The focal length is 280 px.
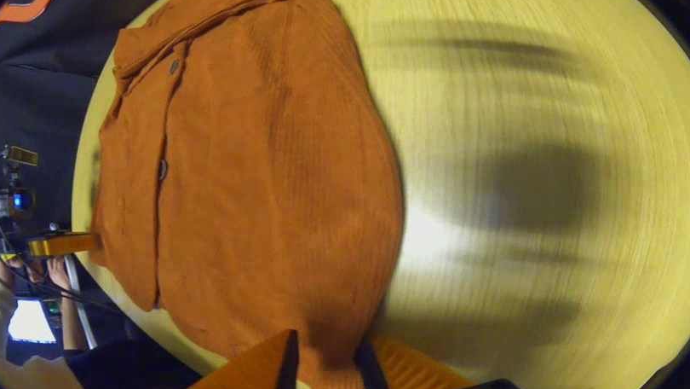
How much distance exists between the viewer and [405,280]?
13.2 centimetres

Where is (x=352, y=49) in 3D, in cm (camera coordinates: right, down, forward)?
(0.6, -10.5, 15.1)

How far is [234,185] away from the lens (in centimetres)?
17.8

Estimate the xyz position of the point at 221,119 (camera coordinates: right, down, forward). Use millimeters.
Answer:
(-95, -68, 191)

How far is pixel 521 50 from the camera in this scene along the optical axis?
0.368 ft

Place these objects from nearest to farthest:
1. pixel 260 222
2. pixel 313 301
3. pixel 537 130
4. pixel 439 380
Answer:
pixel 439 380 → pixel 537 130 → pixel 313 301 → pixel 260 222

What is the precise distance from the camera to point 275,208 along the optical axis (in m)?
0.160

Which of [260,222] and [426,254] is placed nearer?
[426,254]

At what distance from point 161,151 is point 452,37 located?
0.266 meters

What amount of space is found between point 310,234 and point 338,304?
0.047 meters

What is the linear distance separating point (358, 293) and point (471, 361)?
0.081 meters

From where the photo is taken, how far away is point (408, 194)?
0.446 ft

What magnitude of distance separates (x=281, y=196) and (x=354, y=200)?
0.153ft

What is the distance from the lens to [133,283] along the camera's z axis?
0.801ft

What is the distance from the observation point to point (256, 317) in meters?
0.157

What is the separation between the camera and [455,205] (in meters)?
0.126

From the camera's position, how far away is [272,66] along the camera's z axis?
0.575 feet

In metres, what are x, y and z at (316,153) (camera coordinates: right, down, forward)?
(-0.016, -0.027, 0.152)

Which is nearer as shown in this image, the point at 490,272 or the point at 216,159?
the point at 490,272

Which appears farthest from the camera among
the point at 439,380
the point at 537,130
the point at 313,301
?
the point at 313,301

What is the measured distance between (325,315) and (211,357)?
6.47 inches

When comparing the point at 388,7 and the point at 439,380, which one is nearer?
the point at 439,380

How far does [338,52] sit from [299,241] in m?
0.135
